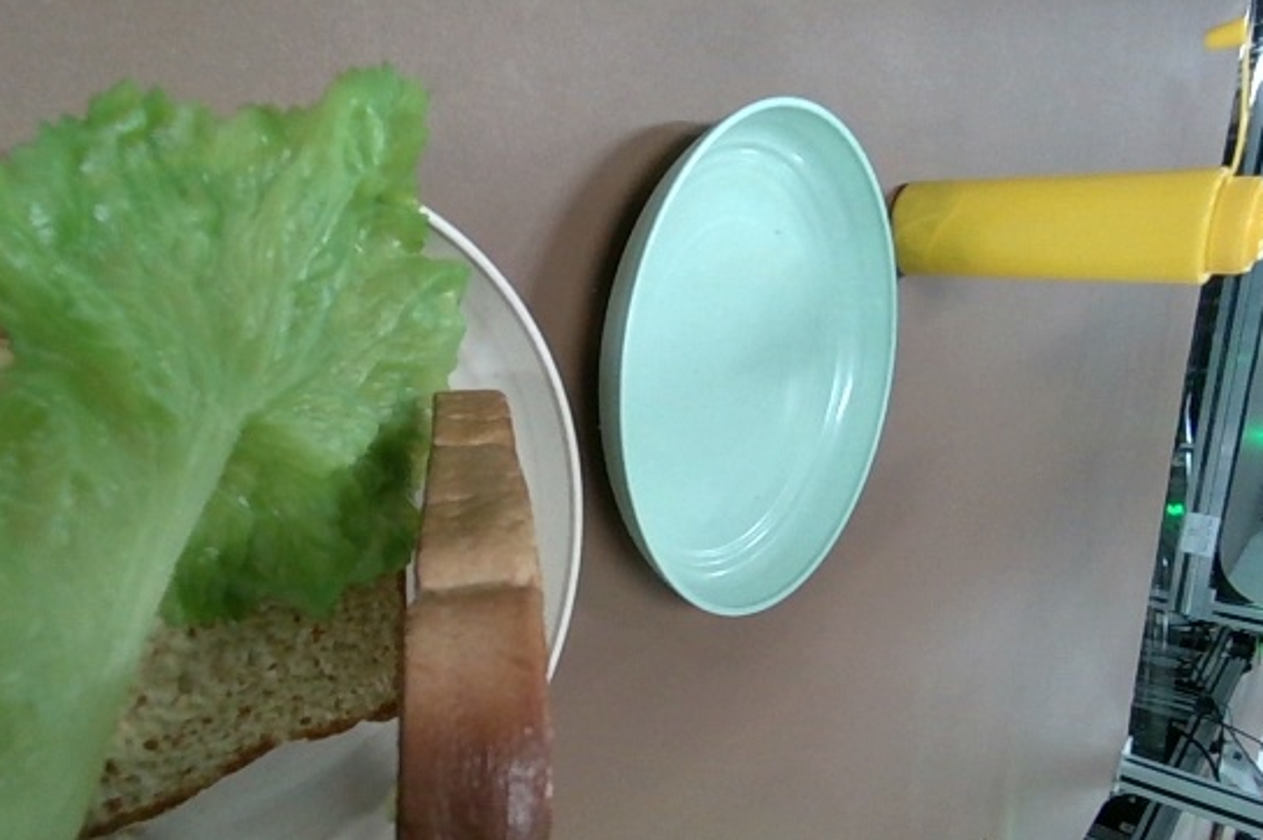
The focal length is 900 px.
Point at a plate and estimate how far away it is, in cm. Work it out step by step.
Location: (748, 337)
Edge pixels: (705, 609), (790, 98)
Size in the image = √((790 − 705)² + (609 − 98)²) = 518 px
Actual size ≈ 19.9 cm
Depth = focal length × actual size ÷ size in the image = 900 × 19.9 ÷ 518 = 34.6 cm
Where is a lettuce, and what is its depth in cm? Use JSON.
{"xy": [221, 307], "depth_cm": 16.6}
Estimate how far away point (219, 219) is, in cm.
16.7
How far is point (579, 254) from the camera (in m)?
0.307
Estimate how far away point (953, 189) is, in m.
0.440
